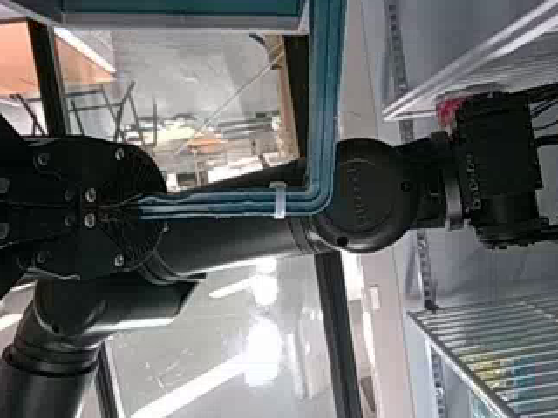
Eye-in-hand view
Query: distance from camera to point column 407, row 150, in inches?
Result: around 9.7in
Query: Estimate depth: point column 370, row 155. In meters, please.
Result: around 0.225m
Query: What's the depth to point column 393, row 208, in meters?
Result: around 0.222m
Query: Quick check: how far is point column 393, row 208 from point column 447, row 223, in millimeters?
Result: around 53mm
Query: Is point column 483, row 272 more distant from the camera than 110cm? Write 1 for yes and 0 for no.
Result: 0
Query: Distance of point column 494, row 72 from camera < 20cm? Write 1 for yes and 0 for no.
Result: 0
